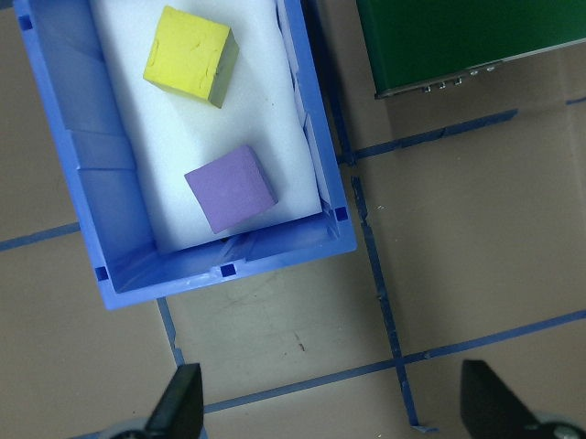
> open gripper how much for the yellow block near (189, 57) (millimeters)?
74 millimetres
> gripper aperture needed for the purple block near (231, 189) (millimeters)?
61 millimetres
